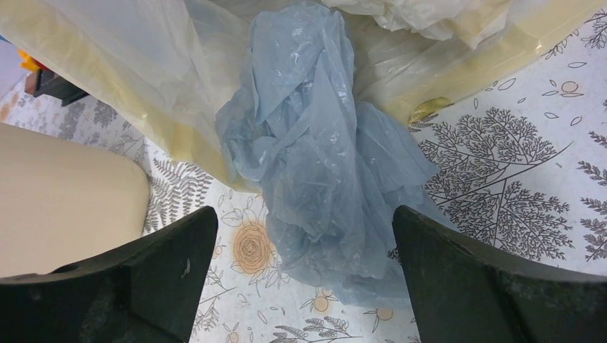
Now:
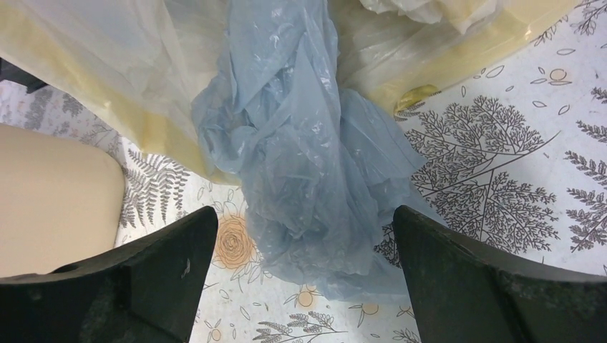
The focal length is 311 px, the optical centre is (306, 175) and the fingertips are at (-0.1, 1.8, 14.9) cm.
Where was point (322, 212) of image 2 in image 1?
[339, 217]
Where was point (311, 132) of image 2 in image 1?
[329, 142]
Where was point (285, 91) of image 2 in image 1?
[304, 104]
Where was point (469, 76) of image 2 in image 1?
[482, 88]
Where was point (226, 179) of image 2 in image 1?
[246, 187]
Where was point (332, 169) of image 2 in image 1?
[348, 177]
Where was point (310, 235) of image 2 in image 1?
[327, 239]
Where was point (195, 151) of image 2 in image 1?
[218, 159]
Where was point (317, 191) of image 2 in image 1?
[334, 197]
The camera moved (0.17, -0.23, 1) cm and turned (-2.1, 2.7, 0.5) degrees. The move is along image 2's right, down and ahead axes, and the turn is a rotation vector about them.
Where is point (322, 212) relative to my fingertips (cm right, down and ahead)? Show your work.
In image 1: (339, 217)
Lens distortion: small
Corrected for the turn = (339, 217) rotated by (2.1, -2.7, -0.5) degrees = (324, 205)
Disparity in y = 205 - 212 = -7 px, too small to triangulate
Depth: about 14.3 cm
Right of the camera = (x - centre x) * depth / focal length = (322 - 306) * 14.3 / 311 = 0.7 cm
Down from the camera = (y - centre y) * depth / focal length = (212 - 175) * 14.3 / 311 = 1.7 cm
Offset = (right, down, depth) - fingertips = (0.7, 1.7, 14.3) - (-0.1, 1.8, 14.9) = (0.8, -0.1, -0.6) cm
Would closing now pinch that exact spot? yes
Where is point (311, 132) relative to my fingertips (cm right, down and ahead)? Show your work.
In image 1: (329, 142)
Lens distortion: small
Corrected for the turn = (329, 142) rotated by (2.1, -2.7, -0.5) degrees = (314, 130)
Disparity in x = 314 - 311 = 3 px, too small to triangulate
Depth: about 14.7 cm
Right of the camera = (x - centre x) * depth / focal length = (311 - 306) * 14.7 / 311 = 0.2 cm
Down from the camera = (y - centre y) * depth / focal length = (132 - 175) * 14.7 / 311 = -2.0 cm
Offset = (right, down, depth) - fingertips = (0.2, -2.0, 14.7) - (-0.1, 1.8, 14.9) = (0.3, -3.8, -0.2) cm
Would closing now pinch that exact spot? no
